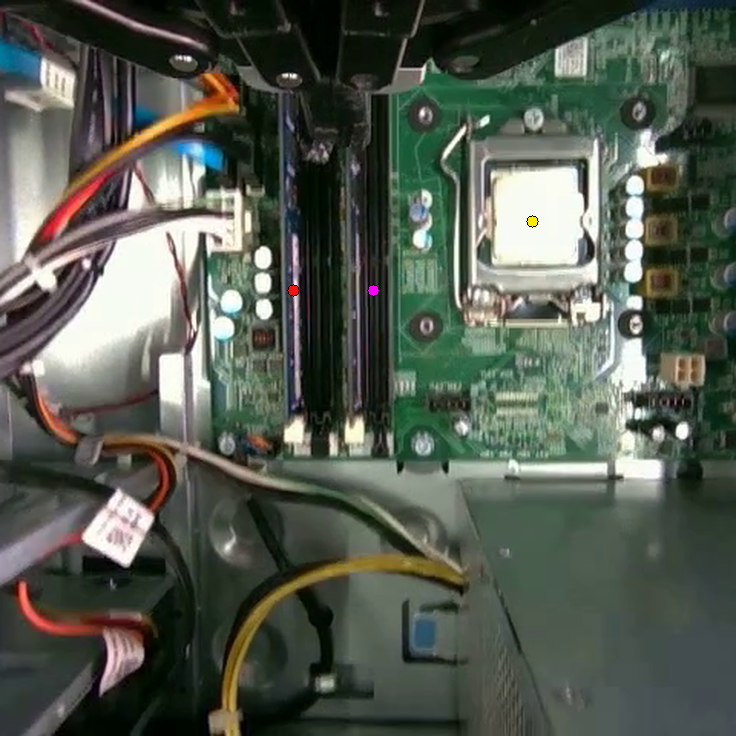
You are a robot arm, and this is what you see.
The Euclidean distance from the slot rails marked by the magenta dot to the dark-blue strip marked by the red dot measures 3.0 cm.
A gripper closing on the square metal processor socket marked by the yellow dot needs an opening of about 3.2 cm.
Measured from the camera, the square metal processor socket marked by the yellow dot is 21.2 cm away.
